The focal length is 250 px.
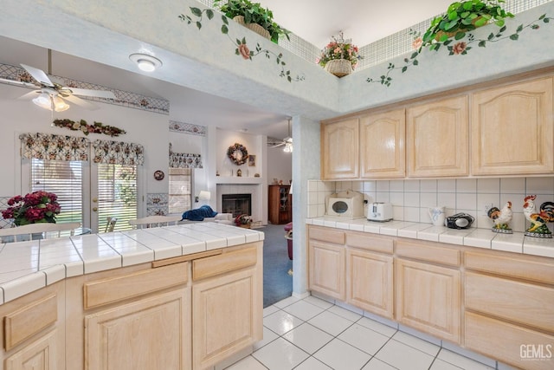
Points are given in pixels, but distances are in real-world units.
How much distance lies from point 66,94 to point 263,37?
2.31 m

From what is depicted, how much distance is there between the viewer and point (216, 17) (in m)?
1.58

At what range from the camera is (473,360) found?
1734mm

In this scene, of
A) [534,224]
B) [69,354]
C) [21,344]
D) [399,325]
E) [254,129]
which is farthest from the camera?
[254,129]

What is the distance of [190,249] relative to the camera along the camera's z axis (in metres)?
1.42

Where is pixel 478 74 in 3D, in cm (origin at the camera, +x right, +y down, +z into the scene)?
(138, -76, 172)

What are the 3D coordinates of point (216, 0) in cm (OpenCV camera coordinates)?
(-39, -119, 162)

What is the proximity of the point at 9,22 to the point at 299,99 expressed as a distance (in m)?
1.73

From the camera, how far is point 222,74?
1.66m

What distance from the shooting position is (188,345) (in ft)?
4.67

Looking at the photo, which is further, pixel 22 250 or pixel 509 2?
pixel 509 2

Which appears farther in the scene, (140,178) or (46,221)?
(140,178)

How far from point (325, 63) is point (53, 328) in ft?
8.91

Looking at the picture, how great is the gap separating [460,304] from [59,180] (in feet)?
16.8

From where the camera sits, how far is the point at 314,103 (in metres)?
2.24

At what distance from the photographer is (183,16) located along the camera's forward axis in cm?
143

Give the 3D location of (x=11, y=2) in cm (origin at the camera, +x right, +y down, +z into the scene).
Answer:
(-110, -76, 104)

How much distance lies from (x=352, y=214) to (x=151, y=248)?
1953mm

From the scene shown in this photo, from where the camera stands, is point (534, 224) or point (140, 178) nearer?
point (534, 224)

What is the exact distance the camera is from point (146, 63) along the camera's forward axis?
4.76 feet

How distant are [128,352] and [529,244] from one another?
2.31m

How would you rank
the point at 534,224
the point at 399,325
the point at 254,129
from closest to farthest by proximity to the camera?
the point at 534,224 < the point at 399,325 < the point at 254,129

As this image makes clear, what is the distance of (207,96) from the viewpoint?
429 cm
